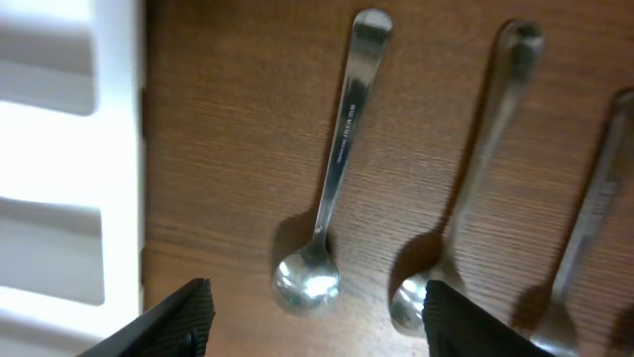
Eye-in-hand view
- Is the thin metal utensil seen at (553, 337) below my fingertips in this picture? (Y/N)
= Y
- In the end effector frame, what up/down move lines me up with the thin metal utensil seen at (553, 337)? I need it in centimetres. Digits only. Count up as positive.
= -9.7
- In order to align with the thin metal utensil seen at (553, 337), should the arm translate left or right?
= right
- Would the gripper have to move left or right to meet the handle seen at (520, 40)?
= right
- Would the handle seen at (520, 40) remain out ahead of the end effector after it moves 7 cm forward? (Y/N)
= Y
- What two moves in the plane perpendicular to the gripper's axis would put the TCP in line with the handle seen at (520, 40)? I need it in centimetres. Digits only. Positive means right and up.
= 10.2, 6.7
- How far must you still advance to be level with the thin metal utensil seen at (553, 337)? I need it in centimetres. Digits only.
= 6.4
